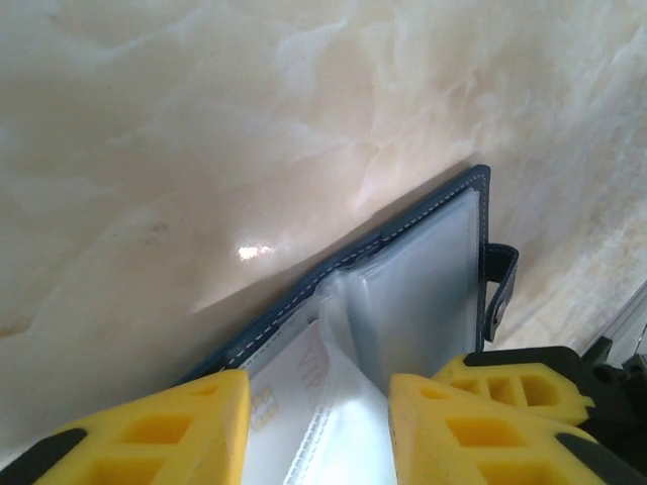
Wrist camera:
Q1. Kindly provide the distance between pixel (457, 158) and pixel (399, 419). (Unit: inches)
A1. 4

Q2. whats closer to the camera pixel (440, 135) or pixel (26, 362)
A2. pixel (26, 362)

Q3. Pixel (399, 419) is how far from the camera? (Unit: inches)
A3. 3

Q4. Give me the range from the camera to pixel (229, 45). (Unit: inches)
A4. 3

